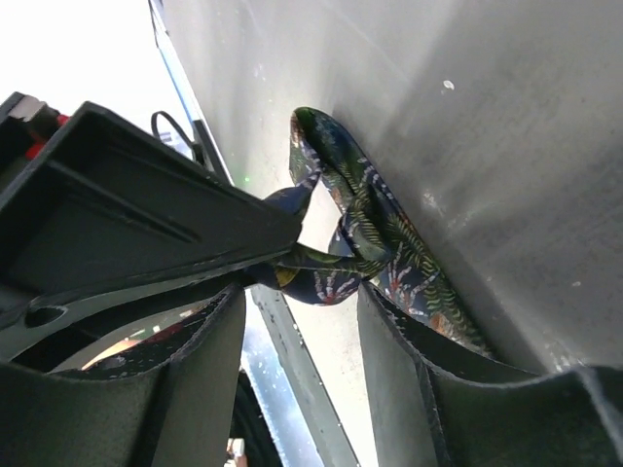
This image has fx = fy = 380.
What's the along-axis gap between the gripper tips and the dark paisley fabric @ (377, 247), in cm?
1.3 centimeters
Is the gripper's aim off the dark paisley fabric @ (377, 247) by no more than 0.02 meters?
no
